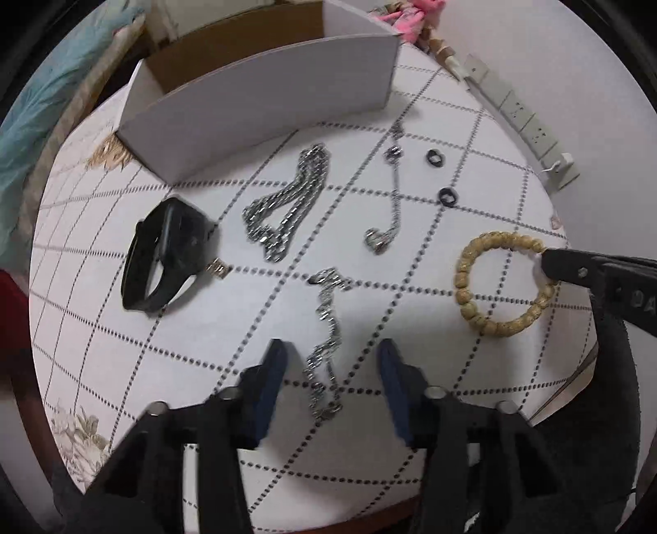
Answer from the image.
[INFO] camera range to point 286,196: 14.5 centimeters
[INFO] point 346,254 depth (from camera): 13.8 centimeters
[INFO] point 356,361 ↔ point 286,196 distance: 10.3 centimeters
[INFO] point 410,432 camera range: 6.4 centimeters
